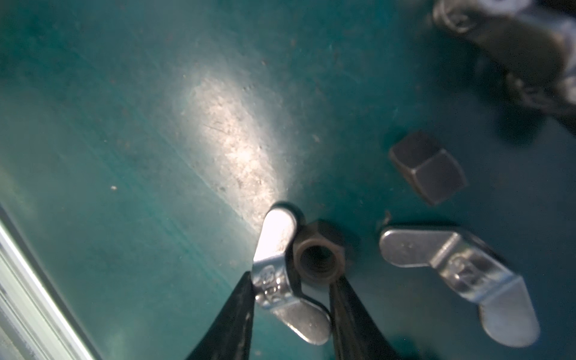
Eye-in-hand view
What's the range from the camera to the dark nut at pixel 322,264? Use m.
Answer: 0.086
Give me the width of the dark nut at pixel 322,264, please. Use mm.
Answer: 20
